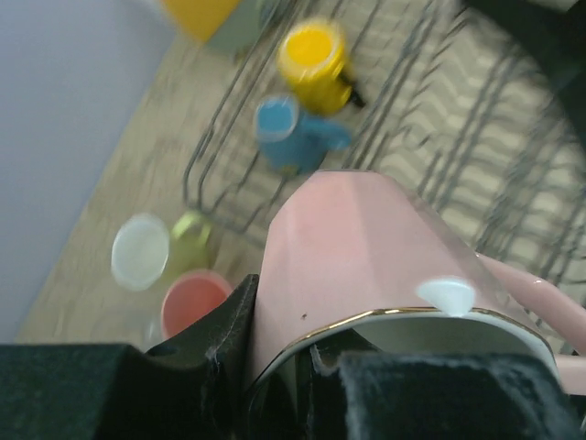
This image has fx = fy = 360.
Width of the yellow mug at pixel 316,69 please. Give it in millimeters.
~80 mm.
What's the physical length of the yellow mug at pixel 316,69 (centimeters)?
~11.7 cm.
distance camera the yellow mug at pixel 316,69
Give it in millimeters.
~414 mm.
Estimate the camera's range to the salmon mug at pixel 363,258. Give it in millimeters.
~97 mm.
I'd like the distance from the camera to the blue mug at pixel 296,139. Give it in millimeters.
~412 mm.
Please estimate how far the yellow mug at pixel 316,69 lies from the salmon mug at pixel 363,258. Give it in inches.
~14.6 in.
